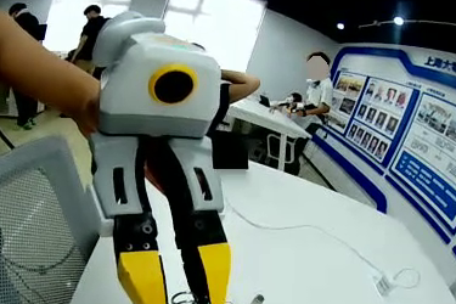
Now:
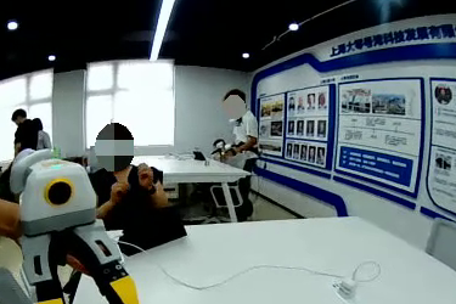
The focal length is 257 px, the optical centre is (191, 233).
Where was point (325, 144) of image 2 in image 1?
[389, 141]
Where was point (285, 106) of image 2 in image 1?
[363, 89]
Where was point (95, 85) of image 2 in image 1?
[178, 2]
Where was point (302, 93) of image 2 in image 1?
[384, 84]
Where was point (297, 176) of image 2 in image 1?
[351, 159]
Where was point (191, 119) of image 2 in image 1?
[267, 64]
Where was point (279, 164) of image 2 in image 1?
[338, 140]
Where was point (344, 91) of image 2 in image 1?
[426, 102]
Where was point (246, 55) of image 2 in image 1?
[341, 26]
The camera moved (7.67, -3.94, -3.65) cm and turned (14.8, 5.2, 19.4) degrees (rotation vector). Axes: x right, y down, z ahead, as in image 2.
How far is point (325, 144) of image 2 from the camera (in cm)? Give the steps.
Same point in image 1: (389, 141)
Lens distortion: too large to triangulate
Depth by eye ≈ 267.6 cm
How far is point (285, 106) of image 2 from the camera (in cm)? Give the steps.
Same point in image 1: (363, 89)
Lens distortion: too large to triangulate
Depth by eye ≈ 336.7 cm
